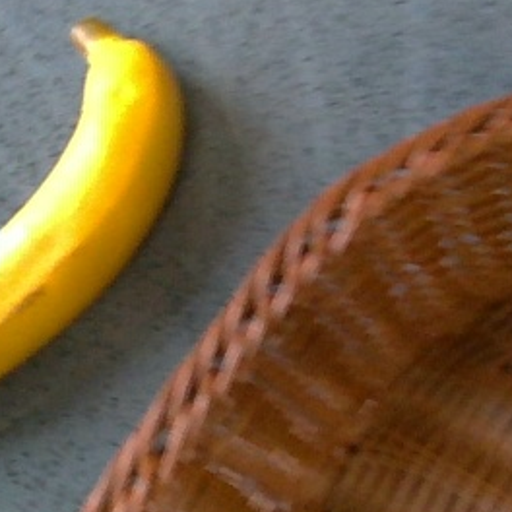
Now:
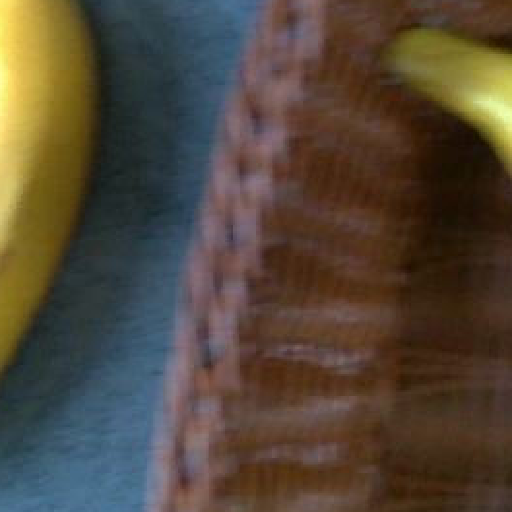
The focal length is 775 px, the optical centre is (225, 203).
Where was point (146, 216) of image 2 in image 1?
[163, 311]
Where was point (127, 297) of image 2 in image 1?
[117, 371]
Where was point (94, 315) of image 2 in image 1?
[84, 373]
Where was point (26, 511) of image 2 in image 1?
out of view
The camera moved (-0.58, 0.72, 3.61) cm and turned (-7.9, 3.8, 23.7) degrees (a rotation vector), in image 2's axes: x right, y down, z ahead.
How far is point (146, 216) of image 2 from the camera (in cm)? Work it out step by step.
In image 1: (163, 311)
Lens distortion: small
Corrected for the turn = (163, 311) rotated by (7.9, -3.8, -23.7) degrees = (140, 233)
Shift in y = 233 - 216 = 17 px
Pixels from centre = 233 - 203 = 30 px
Depth = (focal length · move down - pixels from centre · move ahead) / shift = (775 · 0.72 - 30 · 3.61) / 17 = (558 - 108.3) / 17 = 449.7 / 17 = 26.5 cm
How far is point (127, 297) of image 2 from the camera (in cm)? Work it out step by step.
In image 1: (117, 371)
Lens distortion: small
Corrected for the turn = (117, 371) rotated by (7.9, -3.8, -23.7) degrees = (123, 304)
Shift in y = 304 - 297 = 7 px, too small to triangulate
Depth ≈ 25.2 cm
